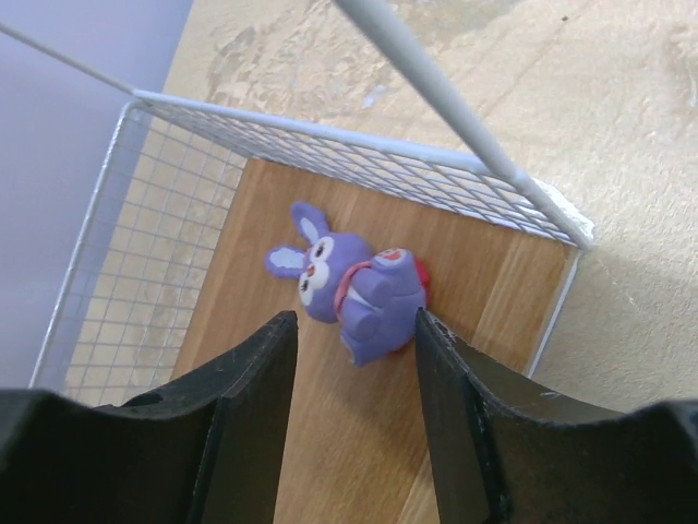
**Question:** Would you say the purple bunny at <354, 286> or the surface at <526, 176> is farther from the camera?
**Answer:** purple bunny at <354, 286>

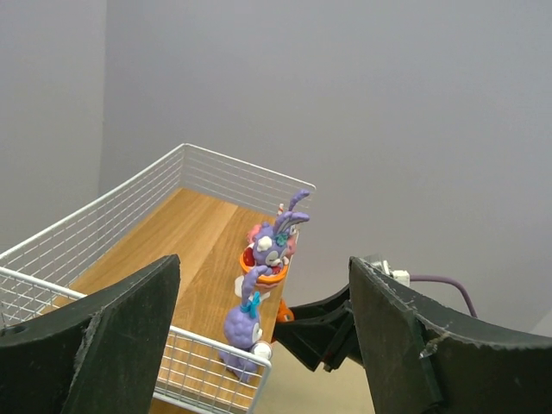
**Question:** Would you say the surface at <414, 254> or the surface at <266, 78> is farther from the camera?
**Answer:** surface at <414, 254>

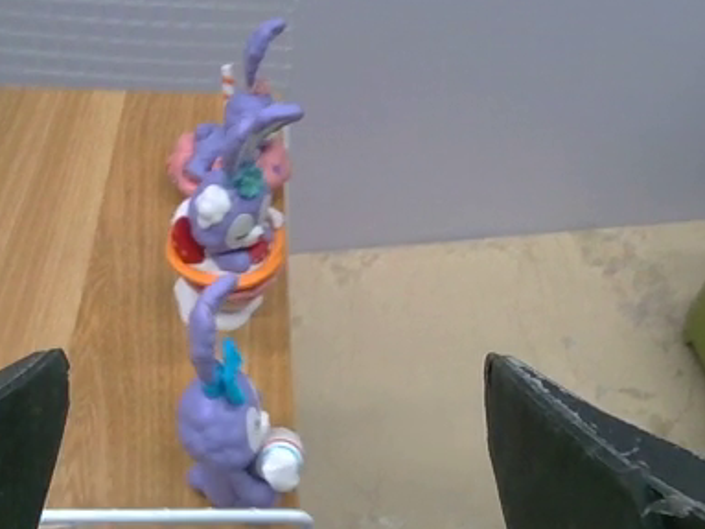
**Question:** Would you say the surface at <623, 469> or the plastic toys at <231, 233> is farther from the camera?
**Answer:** plastic toys at <231, 233>

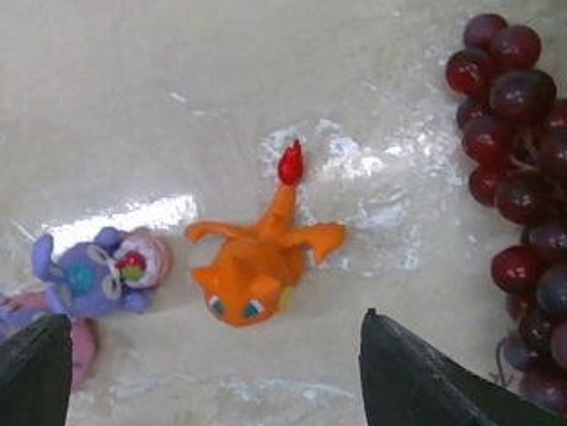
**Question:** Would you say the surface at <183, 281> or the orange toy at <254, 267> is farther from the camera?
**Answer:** surface at <183, 281>

